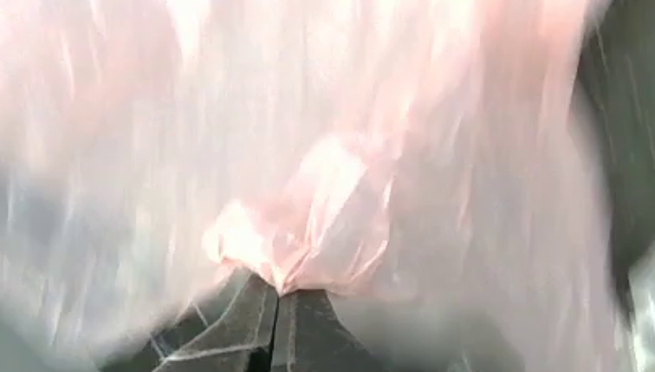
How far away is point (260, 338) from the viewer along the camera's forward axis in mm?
99

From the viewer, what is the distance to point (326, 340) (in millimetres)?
97

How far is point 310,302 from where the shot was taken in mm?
117

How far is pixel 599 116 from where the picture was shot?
0.31 metres

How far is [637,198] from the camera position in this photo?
302mm

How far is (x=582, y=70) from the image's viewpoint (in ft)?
1.04
